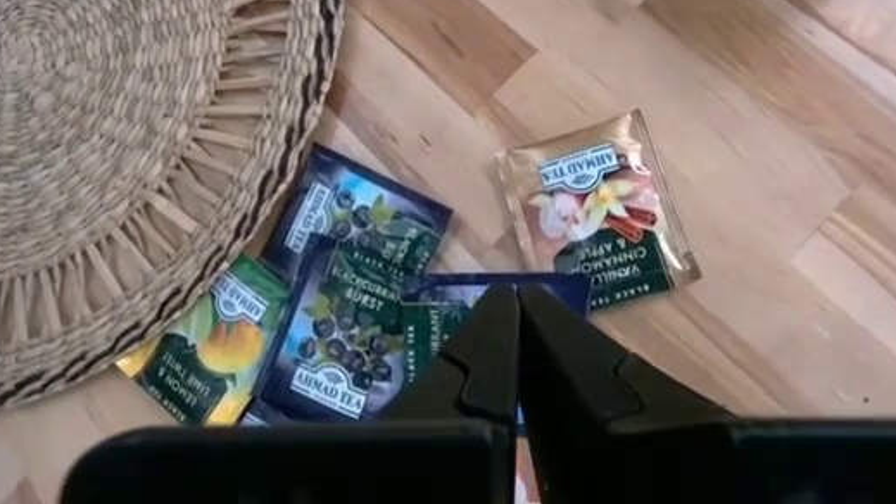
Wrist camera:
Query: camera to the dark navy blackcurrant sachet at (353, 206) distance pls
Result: roughly 25.1 cm
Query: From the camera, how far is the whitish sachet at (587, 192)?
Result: roughly 23.6 cm
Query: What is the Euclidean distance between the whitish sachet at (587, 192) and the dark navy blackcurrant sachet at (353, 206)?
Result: roughly 10.3 cm
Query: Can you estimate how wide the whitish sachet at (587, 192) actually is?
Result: roughly 6.5 cm
